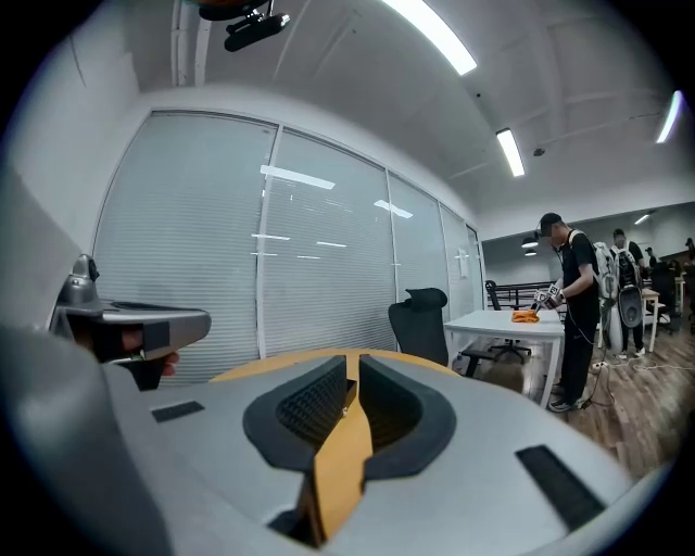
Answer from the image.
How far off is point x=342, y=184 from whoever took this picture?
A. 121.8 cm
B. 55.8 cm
A
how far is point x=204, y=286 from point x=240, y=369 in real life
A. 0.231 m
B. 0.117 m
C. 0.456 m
C
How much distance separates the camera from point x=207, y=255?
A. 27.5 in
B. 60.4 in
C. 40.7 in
A
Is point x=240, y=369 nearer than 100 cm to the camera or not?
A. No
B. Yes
B
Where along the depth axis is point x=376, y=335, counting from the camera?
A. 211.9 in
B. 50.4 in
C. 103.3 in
B
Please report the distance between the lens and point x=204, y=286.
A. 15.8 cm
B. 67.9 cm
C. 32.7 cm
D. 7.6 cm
B
